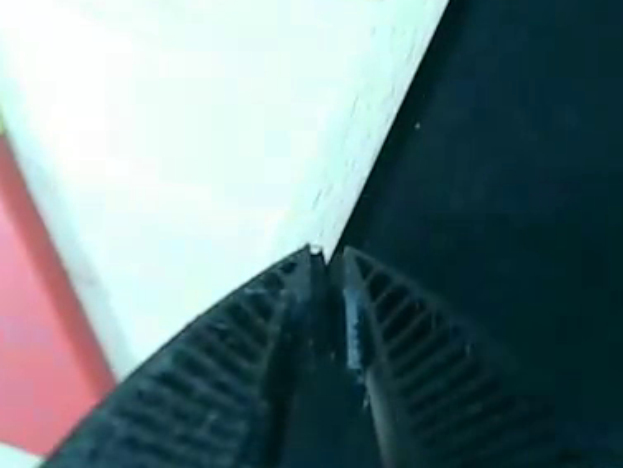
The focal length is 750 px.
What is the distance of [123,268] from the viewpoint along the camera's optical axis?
5.80 inches

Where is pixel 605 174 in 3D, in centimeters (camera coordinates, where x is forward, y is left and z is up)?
(14.0, -5.7, 1.1)

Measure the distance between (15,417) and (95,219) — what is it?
0.041m

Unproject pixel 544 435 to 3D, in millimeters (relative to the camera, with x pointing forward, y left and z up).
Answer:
(90, -28, -24)

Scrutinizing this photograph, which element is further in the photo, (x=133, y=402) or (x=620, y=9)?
(x=620, y=9)

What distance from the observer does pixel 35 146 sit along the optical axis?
0.464 feet

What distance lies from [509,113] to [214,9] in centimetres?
5.8

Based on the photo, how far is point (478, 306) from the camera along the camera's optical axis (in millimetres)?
147

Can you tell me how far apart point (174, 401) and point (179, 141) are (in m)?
0.057

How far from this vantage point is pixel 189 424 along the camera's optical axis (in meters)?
0.096

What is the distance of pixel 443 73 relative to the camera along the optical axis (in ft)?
0.450

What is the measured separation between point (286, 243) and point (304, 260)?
0.70 inches

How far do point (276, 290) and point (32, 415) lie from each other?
0.061m

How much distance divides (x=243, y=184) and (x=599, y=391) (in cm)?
8.2

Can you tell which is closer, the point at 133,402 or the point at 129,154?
the point at 133,402

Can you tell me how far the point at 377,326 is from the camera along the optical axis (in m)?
0.111

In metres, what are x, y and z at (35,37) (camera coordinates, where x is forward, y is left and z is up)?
(0.137, 0.049, 0.035)

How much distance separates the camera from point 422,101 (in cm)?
13.8

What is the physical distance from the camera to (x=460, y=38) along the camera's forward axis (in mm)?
136

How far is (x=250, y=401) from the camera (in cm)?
9.9
